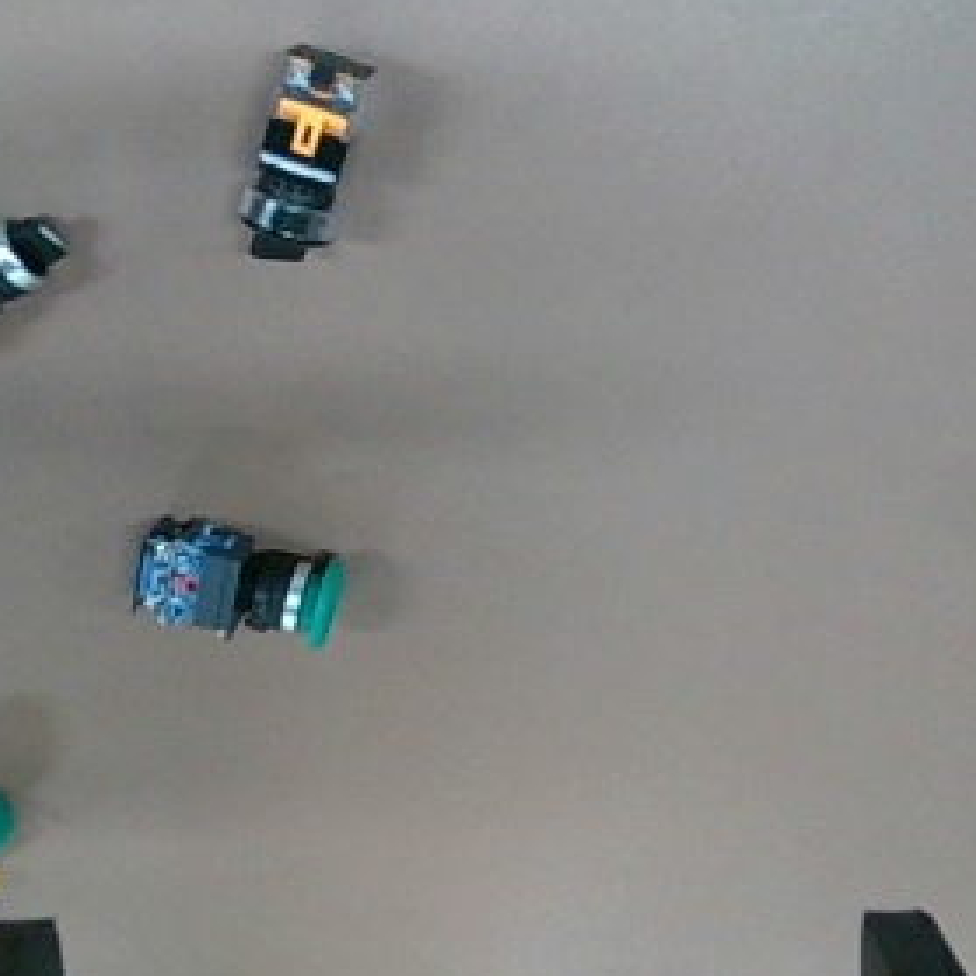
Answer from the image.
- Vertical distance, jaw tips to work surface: 382 millimeters
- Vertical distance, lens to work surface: 518 millimeters
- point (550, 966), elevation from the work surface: 0 millimeters
